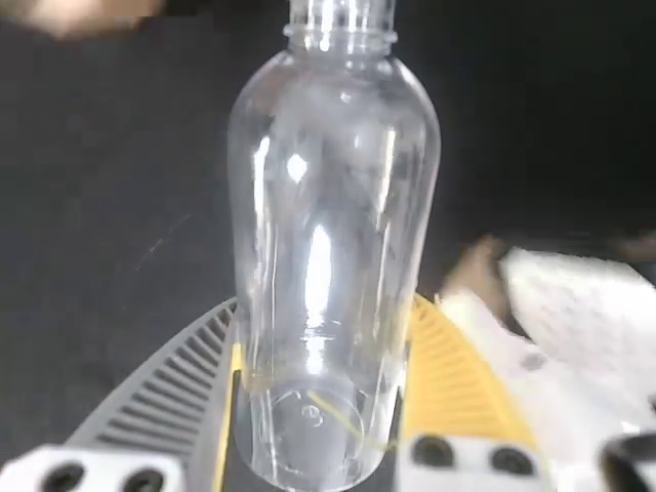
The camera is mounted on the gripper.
Question: Point (446, 374) further away than point (552, 247)? Write 1 for yes and 0 for no.
Answer: 0

Question: What's the distance from my viewpoint to point (135, 153)? Give it in m. Roughly is fine.
Answer: 0.18 m, roughly.

Question: Can you tell if point (162, 195) is more than 0.12 m away from the camera? Write 1 for yes and 0 for no.
Answer: 1

Question: Quick one: depth of point (436, 55)? Give it in m. Roughly is fine.
Answer: About 0.16 m from the camera.

Question: Give the depth of point (136, 249) relative to the camera. Give it in m. Roughly is fine.
Answer: Maybe 0.20 m.

